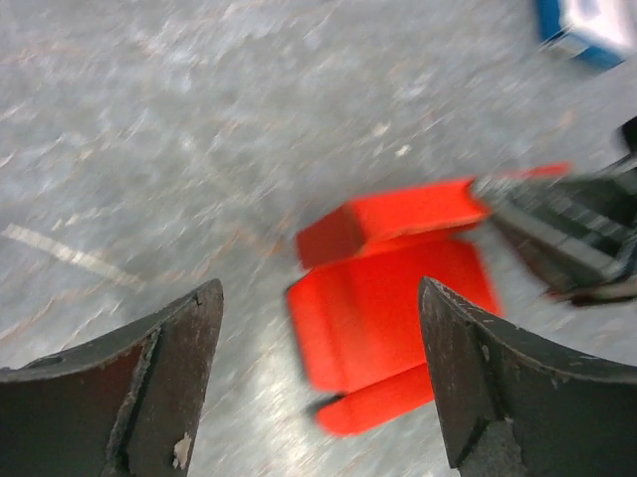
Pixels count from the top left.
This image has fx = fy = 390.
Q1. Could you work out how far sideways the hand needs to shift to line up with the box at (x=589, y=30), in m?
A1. 0.283 m to the right, approximately.

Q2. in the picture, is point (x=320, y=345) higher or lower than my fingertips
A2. Point (x=320, y=345) is lower in the picture.

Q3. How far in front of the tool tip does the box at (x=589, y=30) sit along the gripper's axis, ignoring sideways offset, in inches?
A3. 13.7 in in the pointing direction.

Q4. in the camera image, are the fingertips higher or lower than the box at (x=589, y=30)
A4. The fingertips are lower in the camera image.

